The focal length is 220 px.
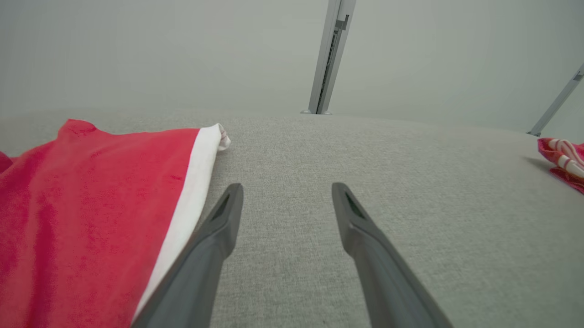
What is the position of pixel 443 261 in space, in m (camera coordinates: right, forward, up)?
(0.112, 0.161, -0.065)

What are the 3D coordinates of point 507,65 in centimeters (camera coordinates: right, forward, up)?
(74.5, 72.9, 37.5)

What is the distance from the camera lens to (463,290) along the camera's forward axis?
0.478 ft

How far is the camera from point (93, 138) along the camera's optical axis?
195mm

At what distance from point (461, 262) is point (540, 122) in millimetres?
1238

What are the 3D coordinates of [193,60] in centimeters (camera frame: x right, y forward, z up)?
(-26.1, 58.5, 30.2)

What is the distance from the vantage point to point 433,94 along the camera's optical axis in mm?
761

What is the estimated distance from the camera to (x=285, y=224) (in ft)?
0.55

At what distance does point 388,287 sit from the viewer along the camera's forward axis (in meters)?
0.06

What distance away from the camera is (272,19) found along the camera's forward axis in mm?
556

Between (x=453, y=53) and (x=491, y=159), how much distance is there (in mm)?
560

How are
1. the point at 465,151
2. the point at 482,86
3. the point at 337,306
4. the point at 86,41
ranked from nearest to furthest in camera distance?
the point at 337,306
the point at 465,151
the point at 86,41
the point at 482,86

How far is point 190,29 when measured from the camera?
1.776 ft

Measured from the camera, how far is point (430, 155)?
0.954ft

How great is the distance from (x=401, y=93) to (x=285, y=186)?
71.3 cm

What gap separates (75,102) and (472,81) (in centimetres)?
125.3

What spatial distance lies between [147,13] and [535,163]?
2.713 ft

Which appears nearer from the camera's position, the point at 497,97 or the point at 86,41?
the point at 86,41

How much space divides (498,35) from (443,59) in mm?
187

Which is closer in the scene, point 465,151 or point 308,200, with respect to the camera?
point 308,200

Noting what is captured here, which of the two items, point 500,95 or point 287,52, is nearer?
point 287,52

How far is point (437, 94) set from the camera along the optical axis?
0.76 meters

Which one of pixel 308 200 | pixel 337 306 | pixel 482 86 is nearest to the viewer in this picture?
pixel 337 306
